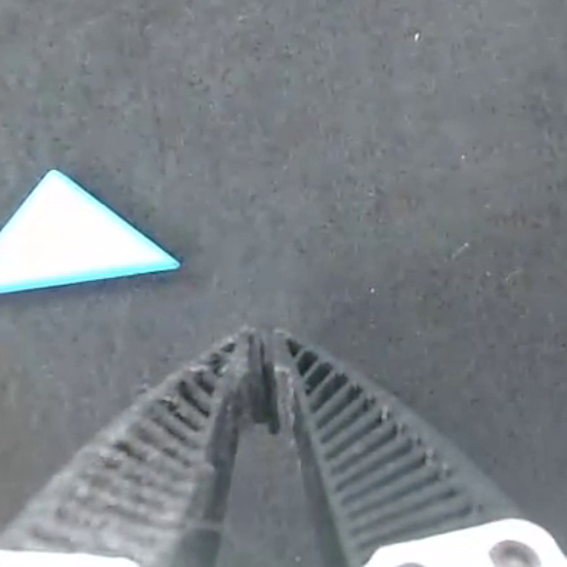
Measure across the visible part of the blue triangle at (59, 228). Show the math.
True size ≈ 2.5 cm
Edge pixels: (51, 170), (67, 284)
Size in the image = √((67 - 51)² + (284 - 170)²) = 115 px
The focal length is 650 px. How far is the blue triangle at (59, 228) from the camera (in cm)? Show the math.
Distance = focal length × true size / size in the image = 650 × 2.5 / 115 = 14.1 cm
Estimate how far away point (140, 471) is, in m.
0.090
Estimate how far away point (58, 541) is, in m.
0.079
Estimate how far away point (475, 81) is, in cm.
15.5
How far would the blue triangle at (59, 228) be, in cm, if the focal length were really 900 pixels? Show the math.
Distance = focal length × true size / size in the image = 900 × 2.5 / 115 = 19.6 cm
